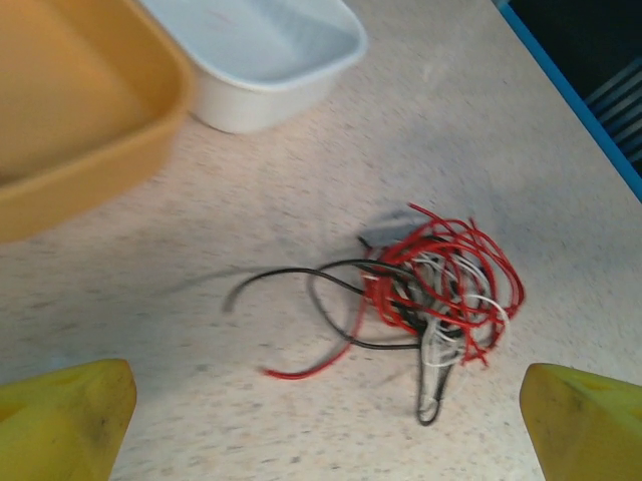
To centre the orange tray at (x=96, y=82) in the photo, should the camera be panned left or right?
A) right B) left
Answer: B
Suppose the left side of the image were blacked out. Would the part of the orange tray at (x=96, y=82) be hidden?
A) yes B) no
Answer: A
